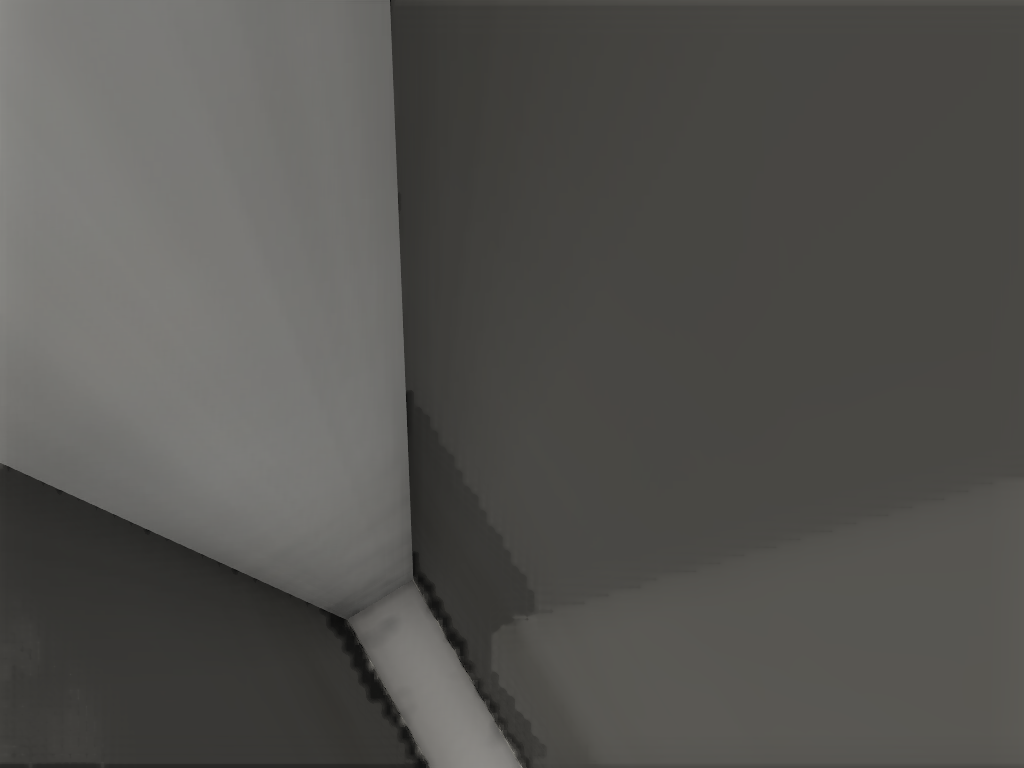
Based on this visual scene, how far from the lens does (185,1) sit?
9.5cm

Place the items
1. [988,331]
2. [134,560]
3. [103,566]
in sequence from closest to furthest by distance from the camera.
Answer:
[988,331] < [103,566] < [134,560]

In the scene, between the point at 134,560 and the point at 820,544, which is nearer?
the point at 820,544

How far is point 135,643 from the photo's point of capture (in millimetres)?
188

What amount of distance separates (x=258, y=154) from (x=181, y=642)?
0.14 meters

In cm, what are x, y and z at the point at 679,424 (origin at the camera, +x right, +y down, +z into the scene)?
(1.7, 0.4, 10.0)

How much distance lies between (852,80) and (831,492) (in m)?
0.04

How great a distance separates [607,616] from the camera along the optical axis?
0.610ft

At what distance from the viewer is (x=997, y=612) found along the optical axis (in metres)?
0.07

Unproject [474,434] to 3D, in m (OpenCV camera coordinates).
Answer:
(-0.008, 0.011, 0.216)

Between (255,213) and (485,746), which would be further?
(485,746)

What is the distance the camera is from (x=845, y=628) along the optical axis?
89 mm

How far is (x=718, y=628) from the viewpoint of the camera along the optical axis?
4.91 inches

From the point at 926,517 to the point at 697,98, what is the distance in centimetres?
3.3

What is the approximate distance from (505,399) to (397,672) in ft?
2.92

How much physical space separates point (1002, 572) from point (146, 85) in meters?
0.09

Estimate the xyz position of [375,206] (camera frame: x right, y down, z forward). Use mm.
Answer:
(-23, -30, 161)

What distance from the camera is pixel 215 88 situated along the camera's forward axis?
11.0cm

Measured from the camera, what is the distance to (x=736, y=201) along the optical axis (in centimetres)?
6.8

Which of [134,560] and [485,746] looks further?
[485,746]

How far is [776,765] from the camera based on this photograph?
0.13 metres

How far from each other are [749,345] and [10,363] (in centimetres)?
11.1

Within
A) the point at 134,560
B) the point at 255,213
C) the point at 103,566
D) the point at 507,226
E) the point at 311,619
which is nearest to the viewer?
the point at 507,226
